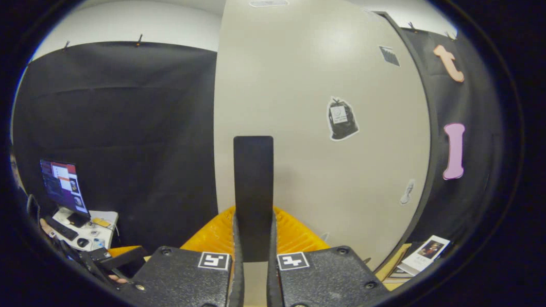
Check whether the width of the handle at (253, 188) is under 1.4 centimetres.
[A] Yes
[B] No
[B] No
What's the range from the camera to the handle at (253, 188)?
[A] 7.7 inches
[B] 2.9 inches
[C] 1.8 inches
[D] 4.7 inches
[D] 4.7 inches
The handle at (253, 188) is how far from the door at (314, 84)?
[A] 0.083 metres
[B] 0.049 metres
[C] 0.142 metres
[C] 0.142 metres
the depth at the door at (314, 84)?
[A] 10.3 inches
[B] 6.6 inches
[B] 6.6 inches
